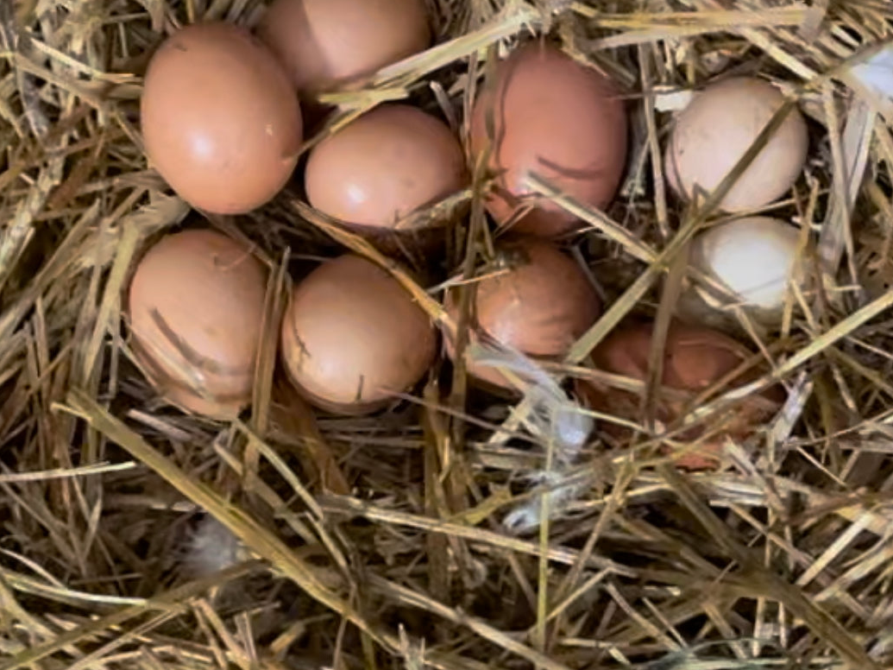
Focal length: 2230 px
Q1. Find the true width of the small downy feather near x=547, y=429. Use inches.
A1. 0.7 inches

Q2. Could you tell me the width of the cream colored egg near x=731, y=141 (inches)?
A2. 1.5 inches

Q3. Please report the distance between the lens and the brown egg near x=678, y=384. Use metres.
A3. 0.637 metres

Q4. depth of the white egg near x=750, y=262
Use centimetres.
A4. 64.7 centimetres

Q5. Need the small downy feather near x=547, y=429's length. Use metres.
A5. 0.045 metres

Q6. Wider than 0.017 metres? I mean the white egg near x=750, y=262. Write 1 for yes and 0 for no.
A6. 1

